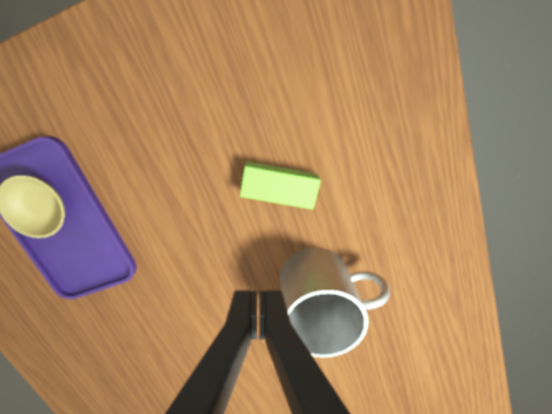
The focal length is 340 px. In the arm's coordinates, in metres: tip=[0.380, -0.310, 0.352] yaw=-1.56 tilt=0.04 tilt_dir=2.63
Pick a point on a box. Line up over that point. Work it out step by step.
Box: at (279, 186)
Where the gripper would land: (263, 153)
Offset right in the image ≈ 0.019 m
Offset up in the image ≈ -0.031 m
Image right, in the arm's axes = (cos(yaw), sin(yaw)) = (cos(-1.56), sin(-1.56)) = (0.011, -1.000)
Image up, in the arm's axes = (-sin(yaw), cos(yaw)) = (1.000, 0.011)
Move = offset right × image right + offset up × image up = 0.019 × (0.011, -1.000) + (-0.031) × (1.000, 0.011) = (-0.031, -0.019) m
Target = tip + move = (0.380, -0.310) + (-0.031, -0.019) = (0.349, -0.329) m
Length of the move = √((-0.031)² + (-0.019)²) = 0.036 m
Already lined up (within 0.02 m)? 0.036 ≥ 0.02, so no
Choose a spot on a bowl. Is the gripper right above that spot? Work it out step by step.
Bowl: at (30, 206)
Where the gripper would land: (263, 153)
Offset right in the image ≈ -0.290 m
Offset up in the image ≈ -0.067 m
Image right, in the arm's axes = (cos(yaw), sin(yaw)) = (cos(-1.56), sin(-1.56)) = (0.011, -1.000)
Image up, in the arm's axes = (-sin(yaw), cos(yaw)) = (1.000, 0.011)
Move = offset right × image right + offset up × image up = -0.290 × (0.011, -1.000) + (-0.067) × (1.000, 0.011) = (-0.070, 0.289) m
Target = tip + move = (0.380, -0.310) + (-0.070, 0.289) = (0.310, -0.021) m
Length of the move = √((-0.070)² + 0.289²) = 0.297 m
Lined up (within 0.02 m)? 0.297 ≥ 0.02, so no
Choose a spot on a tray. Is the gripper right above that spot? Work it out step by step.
Tray: at (84, 230)
Where the gripper would land: (263, 153)
Offset right in the image ≈ -0.230 m
Offset up in the image ≈ -0.102 m
Image right, in the arm's axes = (cos(yaw), sin(yaw)) = (cos(-1.56), sin(-1.56)) = (0.011, -1.000)
Image up, in the arm's axes = (-sin(yaw), cos(yaw)) = (1.000, 0.011)
Move = offset right × image right + offset up × image up = -0.230 × (0.011, -1.000) + (-0.102) × (1.000, 0.011) = (-0.105, 0.229) m
Target = tip + move = (0.380, -0.310) + (-0.105, 0.229) = (0.275, -0.081) m
Length of the move = √((-0.105)² + 0.229²) = 0.252 m
Lined up (within 0.02 m)? 0.252 ≥ 0.02, so no
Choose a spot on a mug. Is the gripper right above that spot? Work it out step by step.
Mug: at (326, 313)
Where the gripper would land: (263, 153)
Offset right in the image ≈ 0.087 m
Offset up in the image ≈ -0.207 m
Image right, in the arm's axes = (cos(yaw), sin(yaw)) = (cos(-1.56), sin(-1.56)) = (0.011, -1.000)
Image up, in the arm's axes = (-sin(yaw), cos(yaw)) = (1.000, 0.011)
Move = offset right × image right + offset up × image up = 0.087 × (0.011, -1.000) + (-0.207) × (1.000, 0.011) = (-0.206, -0.089) m
Target = tip + move = (0.380, -0.310) + (-0.206, -0.089) = (0.174, -0.399) m
Length of the move = √((-0.206)² + (-0.089)²) = 0.224 m
Lined up (within 0.02 m)? 0.224 ≥ 0.02, so no
